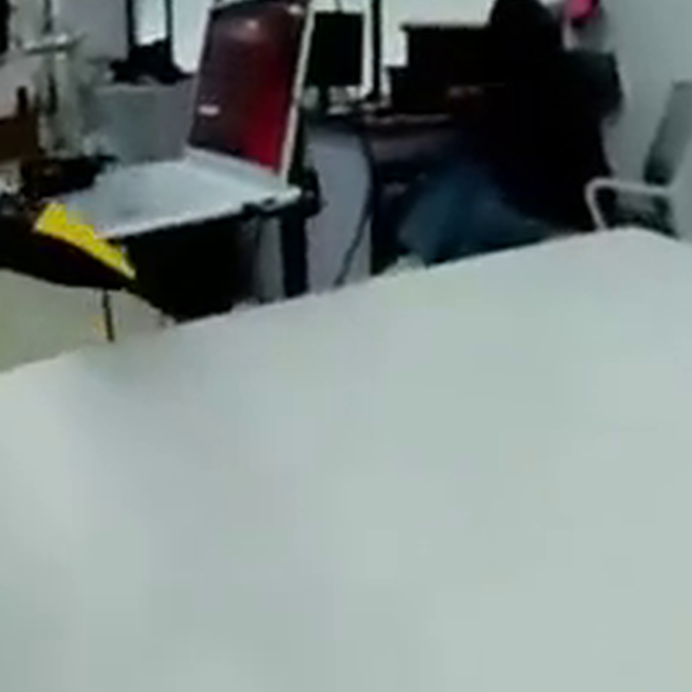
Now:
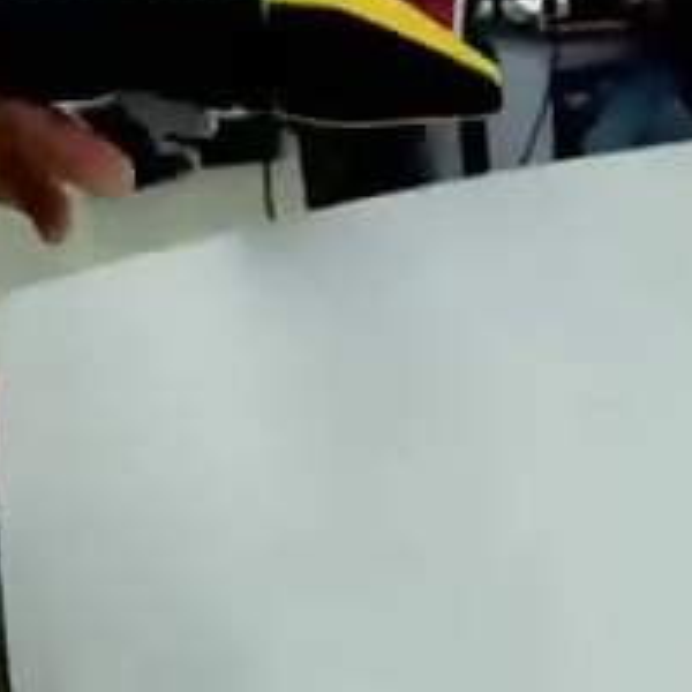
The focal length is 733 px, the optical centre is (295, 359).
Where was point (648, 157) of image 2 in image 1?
[458, 270]
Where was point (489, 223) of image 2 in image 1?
[311, 340]
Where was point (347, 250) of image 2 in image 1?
[183, 367]
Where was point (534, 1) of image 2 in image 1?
[361, 91]
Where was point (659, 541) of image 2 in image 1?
[443, 613]
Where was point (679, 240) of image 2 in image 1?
[474, 354]
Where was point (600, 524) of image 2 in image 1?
[397, 602]
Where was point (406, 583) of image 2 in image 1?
[253, 651]
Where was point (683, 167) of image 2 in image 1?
[484, 278]
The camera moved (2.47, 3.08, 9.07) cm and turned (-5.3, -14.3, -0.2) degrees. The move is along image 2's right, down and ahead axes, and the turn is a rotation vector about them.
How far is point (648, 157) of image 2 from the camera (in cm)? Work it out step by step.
In image 1: (458, 270)
Lens distortion: too large to triangulate
Depth by eye ~ 72.5 cm
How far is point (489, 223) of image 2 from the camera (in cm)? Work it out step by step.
In image 1: (311, 340)
Lens distortion: too large to triangulate
Depth by eye ~ 58.3 cm
